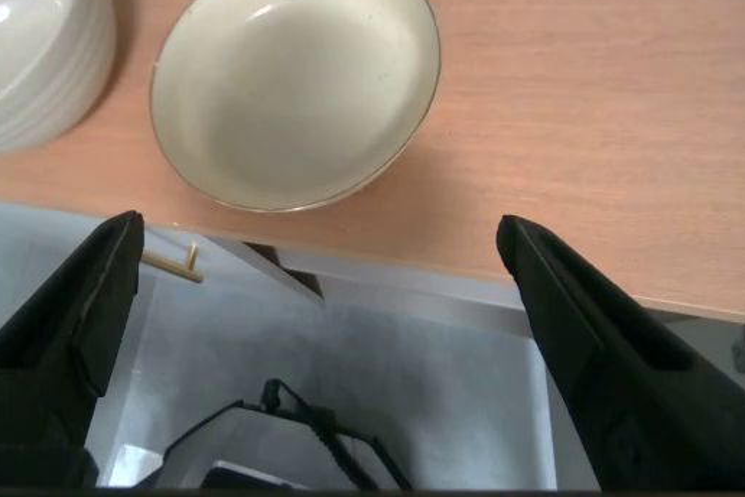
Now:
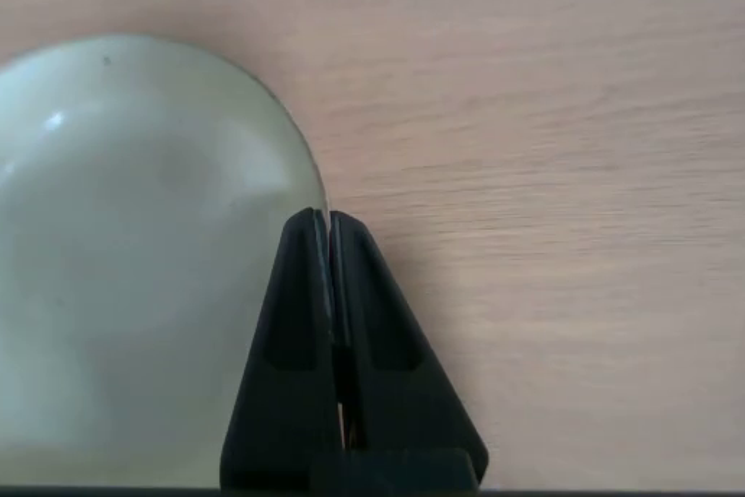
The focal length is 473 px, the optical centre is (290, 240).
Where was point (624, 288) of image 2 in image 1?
[620, 170]
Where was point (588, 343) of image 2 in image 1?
[583, 199]
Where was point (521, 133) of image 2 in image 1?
[579, 61]
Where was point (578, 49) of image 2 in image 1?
[642, 3]
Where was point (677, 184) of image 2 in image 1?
[686, 108]
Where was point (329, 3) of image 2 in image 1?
out of view
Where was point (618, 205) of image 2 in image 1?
[635, 118]
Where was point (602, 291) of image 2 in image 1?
[604, 170]
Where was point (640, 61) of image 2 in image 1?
[690, 16]
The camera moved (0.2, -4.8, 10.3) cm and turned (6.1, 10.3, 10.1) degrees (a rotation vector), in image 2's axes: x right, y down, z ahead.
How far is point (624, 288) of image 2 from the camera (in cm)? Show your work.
In image 1: (620, 170)
Lens distortion: small
With the camera's turn undone = (620, 170) rotated by (-6.1, -10.3, -10.1) degrees = (493, 181)
Parallax in x = 493 - 624 = -131 px
Pixels from centre = 493 - 290 = 203 px
Depth = (focal length * move right - pixels from centre * move ahead) / parallax = (473 * 0.2 - 203 * 10.3) / (-131) = (94.6 - 2090.9) / (-131) = -1996.3 / (-131) = 15.2 cm
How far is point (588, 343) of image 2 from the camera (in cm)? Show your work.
In image 1: (583, 199)
Lens distortion: small
With the camera's turn undone = (583, 199) rotated by (-6.1, -10.3, -10.1) degrees = (469, 212)
Parallax in y = 212 - 343 = -131 px
Pixels from centre = 212 - 240 = -28 px
Depth = (focal length * move down - pixels from centre * move ahead) / parallax = (473 * (-4.8) - (-28) * 10.3) / (-131) = (-2270.4 - (-288.4)) / (-131) = -1982 / (-131) = 15.1 cm
